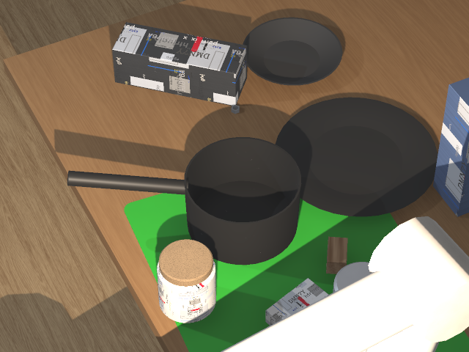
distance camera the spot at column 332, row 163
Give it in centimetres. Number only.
218
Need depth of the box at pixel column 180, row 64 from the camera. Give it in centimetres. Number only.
223
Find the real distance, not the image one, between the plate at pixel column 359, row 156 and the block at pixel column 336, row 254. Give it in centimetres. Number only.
22
